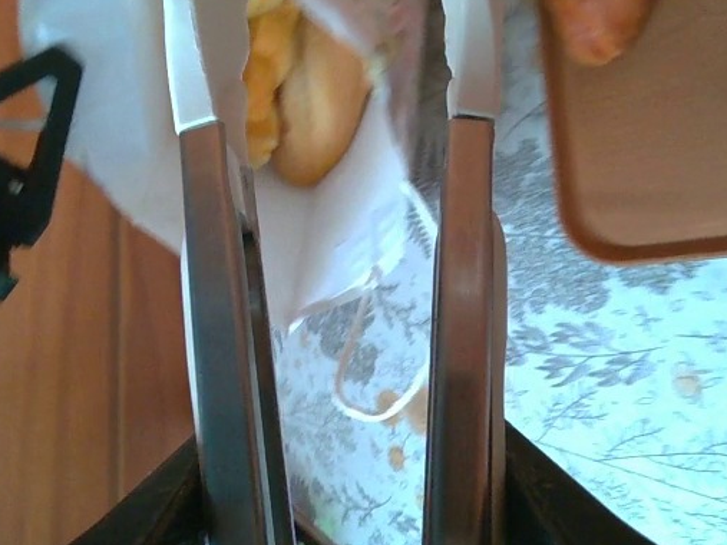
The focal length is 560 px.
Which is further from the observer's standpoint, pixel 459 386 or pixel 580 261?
pixel 580 261

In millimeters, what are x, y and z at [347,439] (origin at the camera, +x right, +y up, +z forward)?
(-14, -147, 497)

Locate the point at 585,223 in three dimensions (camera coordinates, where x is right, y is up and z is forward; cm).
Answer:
(11.7, 2.6, 29.8)

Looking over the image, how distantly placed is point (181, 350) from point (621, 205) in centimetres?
62.8

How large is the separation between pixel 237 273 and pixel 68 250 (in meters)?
0.68

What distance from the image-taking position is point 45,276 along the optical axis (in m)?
0.65

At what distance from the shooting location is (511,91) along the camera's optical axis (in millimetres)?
341

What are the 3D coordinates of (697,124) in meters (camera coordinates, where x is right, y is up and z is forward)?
(0.150, 0.067, 0.253)

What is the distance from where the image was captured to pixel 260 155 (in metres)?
0.38

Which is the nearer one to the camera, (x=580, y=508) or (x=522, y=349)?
(x=580, y=508)

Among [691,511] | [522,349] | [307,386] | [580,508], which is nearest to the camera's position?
[580,508]

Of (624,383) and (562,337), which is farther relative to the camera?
(562,337)

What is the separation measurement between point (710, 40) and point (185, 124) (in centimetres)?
25.5

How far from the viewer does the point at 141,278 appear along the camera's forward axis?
0.72m

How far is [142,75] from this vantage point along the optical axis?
0.27 metres

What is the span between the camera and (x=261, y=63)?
0.36 meters

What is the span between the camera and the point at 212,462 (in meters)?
0.07

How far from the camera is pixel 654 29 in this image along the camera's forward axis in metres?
0.27

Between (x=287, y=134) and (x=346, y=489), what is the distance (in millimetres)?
313

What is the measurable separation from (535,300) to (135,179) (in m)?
0.23

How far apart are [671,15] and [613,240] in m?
0.11

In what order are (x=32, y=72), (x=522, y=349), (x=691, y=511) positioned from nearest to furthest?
(x=32, y=72) < (x=691, y=511) < (x=522, y=349)

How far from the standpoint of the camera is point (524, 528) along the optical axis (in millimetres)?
71
